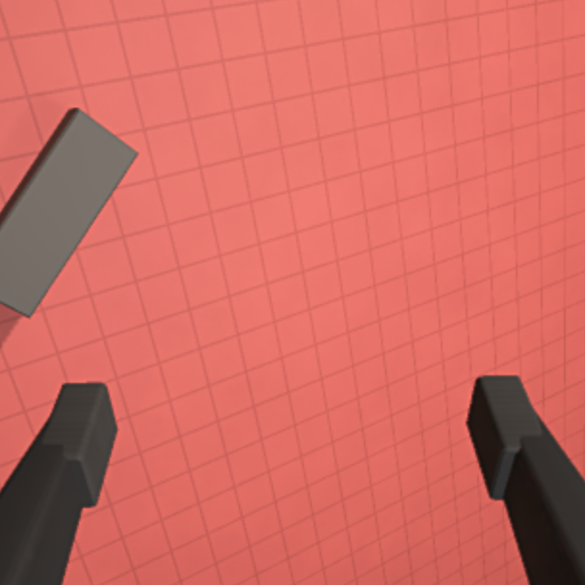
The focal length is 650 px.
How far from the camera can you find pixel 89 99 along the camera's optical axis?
0.374 metres

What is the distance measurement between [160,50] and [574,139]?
1.178 ft

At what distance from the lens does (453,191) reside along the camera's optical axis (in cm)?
51.0

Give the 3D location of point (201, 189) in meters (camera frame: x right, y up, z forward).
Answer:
(-0.058, 0.064, 0.415)

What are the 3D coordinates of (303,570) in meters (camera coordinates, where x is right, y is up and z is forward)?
(0.009, -0.233, 0.528)

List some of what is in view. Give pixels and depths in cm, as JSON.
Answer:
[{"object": "block", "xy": [49, 214], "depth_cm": 34.8}]

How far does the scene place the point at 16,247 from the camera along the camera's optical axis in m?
0.343

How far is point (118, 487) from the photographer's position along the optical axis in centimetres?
43.4

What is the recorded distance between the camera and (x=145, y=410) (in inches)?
16.95

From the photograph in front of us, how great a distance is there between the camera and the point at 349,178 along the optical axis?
0.464 m

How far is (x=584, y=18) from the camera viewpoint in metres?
0.532

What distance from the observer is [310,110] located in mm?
439
